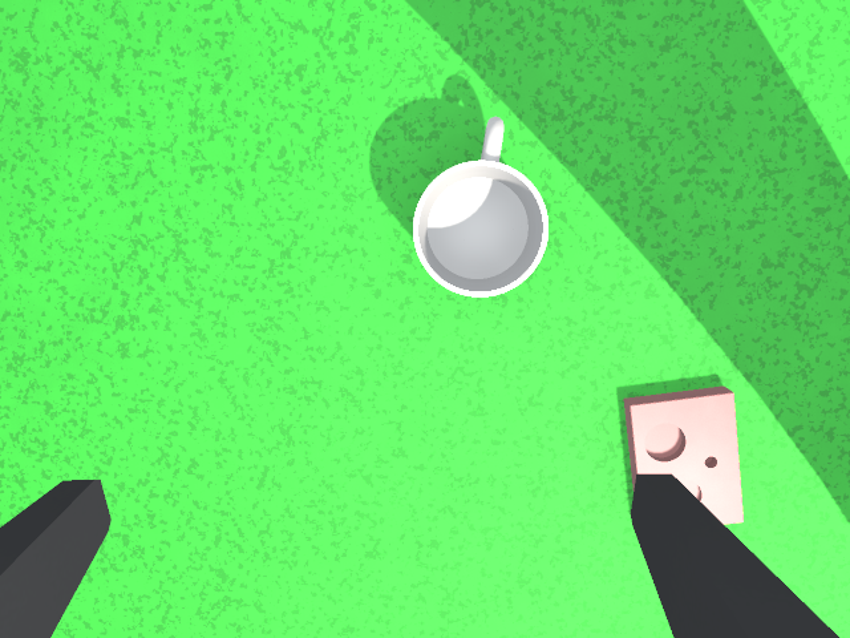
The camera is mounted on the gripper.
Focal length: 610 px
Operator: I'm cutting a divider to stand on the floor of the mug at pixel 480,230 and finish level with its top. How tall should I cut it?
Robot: around 57 mm
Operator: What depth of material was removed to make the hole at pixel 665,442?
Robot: around 7 mm
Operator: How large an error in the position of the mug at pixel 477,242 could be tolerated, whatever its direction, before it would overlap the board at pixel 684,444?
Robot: around 117 mm
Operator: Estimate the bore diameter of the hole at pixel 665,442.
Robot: around 27 mm
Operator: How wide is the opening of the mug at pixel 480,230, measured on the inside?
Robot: around 70 mm
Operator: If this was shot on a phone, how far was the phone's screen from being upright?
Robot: around 80°
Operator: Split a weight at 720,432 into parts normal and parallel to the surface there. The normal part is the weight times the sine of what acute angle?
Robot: around 90°
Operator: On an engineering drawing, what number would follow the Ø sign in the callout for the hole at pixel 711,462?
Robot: around 8 mm
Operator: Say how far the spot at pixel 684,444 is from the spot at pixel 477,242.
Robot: around 193 mm
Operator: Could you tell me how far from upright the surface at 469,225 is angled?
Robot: around 90°
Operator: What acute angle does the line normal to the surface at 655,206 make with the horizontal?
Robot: around 90°
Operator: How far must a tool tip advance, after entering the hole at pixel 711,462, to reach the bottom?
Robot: around 8 mm
